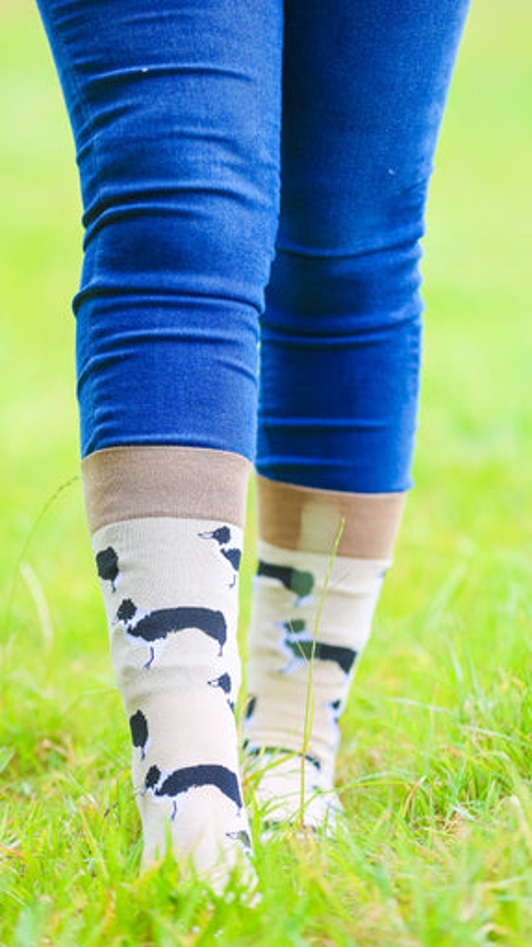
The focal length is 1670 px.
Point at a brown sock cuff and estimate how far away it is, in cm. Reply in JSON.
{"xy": [164, 484], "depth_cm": 107.0}
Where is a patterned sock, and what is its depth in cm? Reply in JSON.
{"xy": [177, 636], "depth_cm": 105.2}
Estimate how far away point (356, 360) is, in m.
1.375
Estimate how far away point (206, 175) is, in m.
1.080
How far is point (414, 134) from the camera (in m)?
1.272
